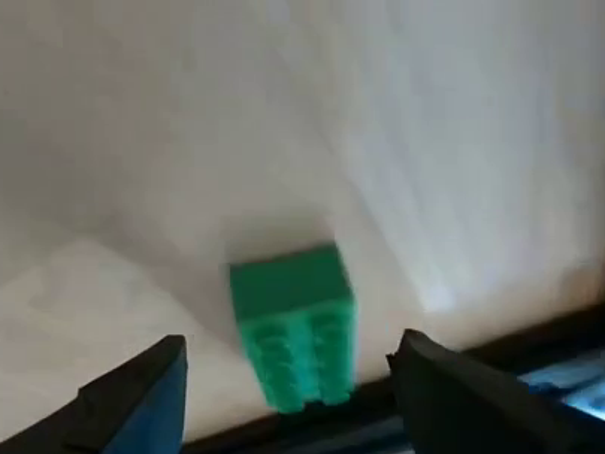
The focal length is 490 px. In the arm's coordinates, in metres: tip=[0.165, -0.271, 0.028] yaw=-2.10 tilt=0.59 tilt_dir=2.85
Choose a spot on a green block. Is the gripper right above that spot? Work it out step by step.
Green block: pixel (290, 324)
Going straight down, the gripper lands at: (264, 245)
Offset right in the picture ≈ 0.004 m
Offset up in the picture ≈ -0.014 m
Picture right, in the arm's axes = (cos(yaw), sin(yaw)) = (cos(-2.10), sin(-2.10)) = (-0.505, -0.863)
Picture up, in the arm's axes = (-sin(yaw), cos(yaw)) = (0.863, -0.505)
Move = offset right × picture right + offset up × picture up = 0.004 × (-0.505, -0.863) + (-0.014) × (0.863, -0.505) = (-0.014, 0.004) m
New position = tip + move = (0.165, -0.271) + (-0.014, 0.004) = (0.151, -0.267) m
Distance to move = √((-0.014)² + 0.004²) = 0.015 m
Lined up (within 0.02 m)? 0.015 < 0.02, so yes
